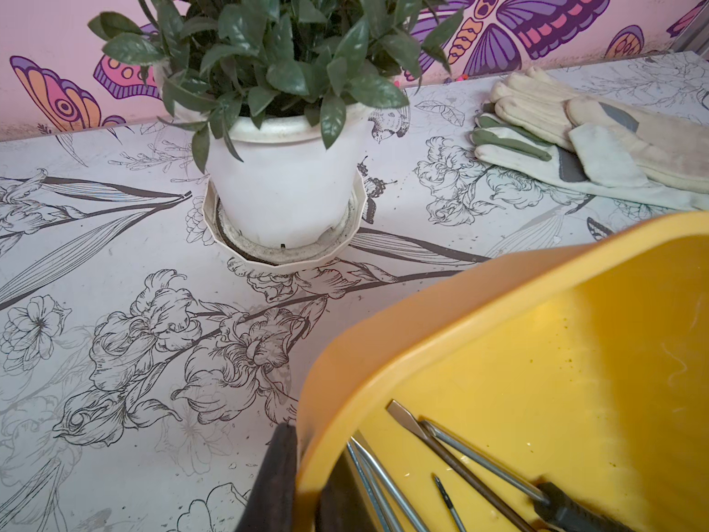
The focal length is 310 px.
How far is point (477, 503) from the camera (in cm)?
14.8
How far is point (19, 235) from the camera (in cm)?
31.5
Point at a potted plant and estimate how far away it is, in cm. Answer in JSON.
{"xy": [274, 74], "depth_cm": 13.5}
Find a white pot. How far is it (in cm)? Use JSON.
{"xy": [283, 190], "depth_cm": 22.6}
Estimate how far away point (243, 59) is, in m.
0.154
